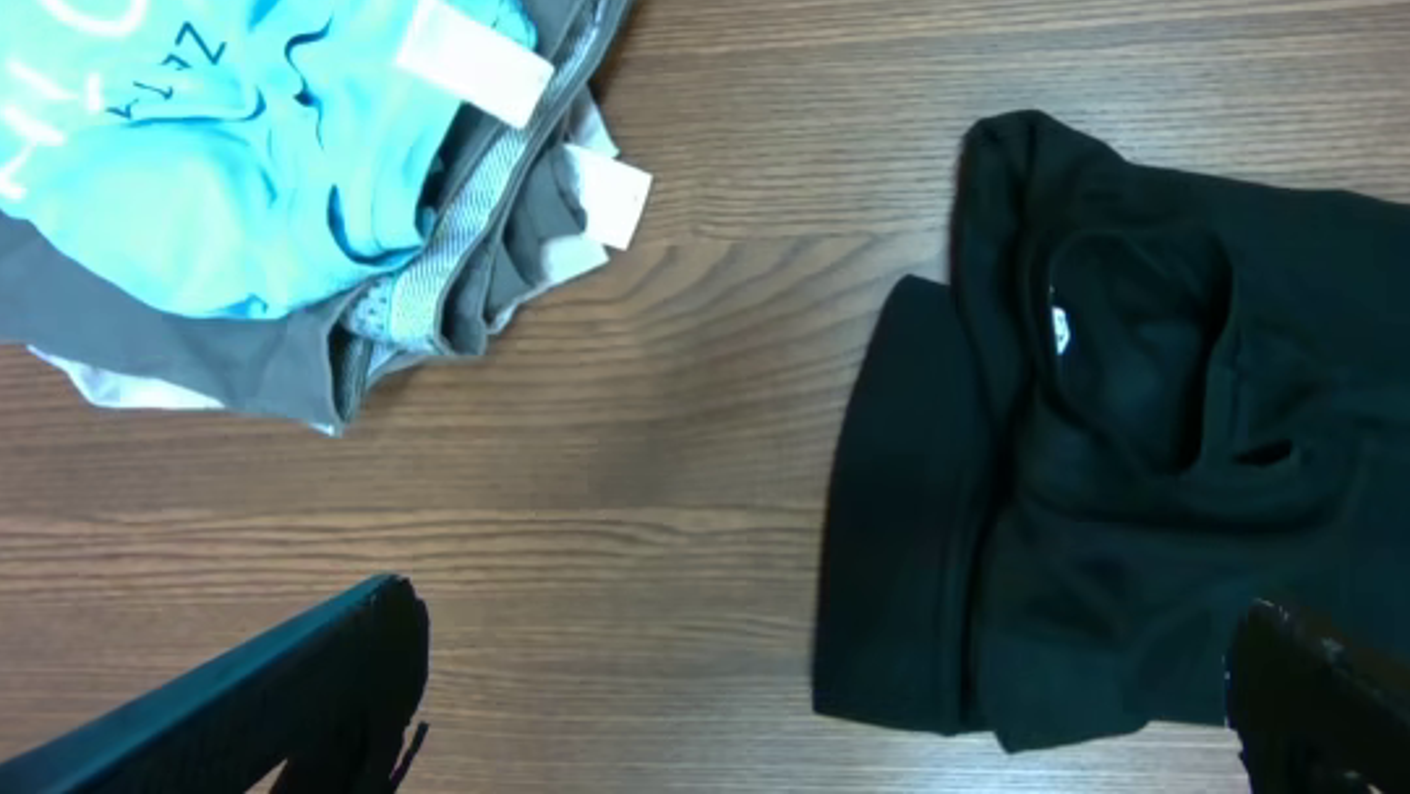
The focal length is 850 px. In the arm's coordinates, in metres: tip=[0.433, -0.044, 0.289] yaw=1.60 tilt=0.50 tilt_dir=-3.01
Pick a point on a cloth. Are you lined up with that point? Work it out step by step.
Cloth: at (1332, 427)
Where the gripper would land: (863, 429)
Offset right in the image ~ 0.201 m
Offset up in the image ~ 0.004 m
Image right, in the arm's axes = (cos(yaw), sin(yaw)) = (cos(1.60), sin(1.60)) = (-0.029, 1.000)
Image up, in the arm's axes = (-sin(yaw), cos(yaw)) = (-1.000, -0.029)
Move = offset right * image right + offset up * image up = 0.201 * (-0.029, 1.000) + 0.004 * (-1.000, -0.029) = (-0.010, 0.201) m
Goal = tip + move = (0.433, -0.044) + (-0.010, 0.201) = (0.423, 0.157) m
Length of the move = sqrt((-0.010)**2 + 0.201**2) = 0.201 m
Lined up (within 0.02 m)? 0.201 >= 0.02, so no
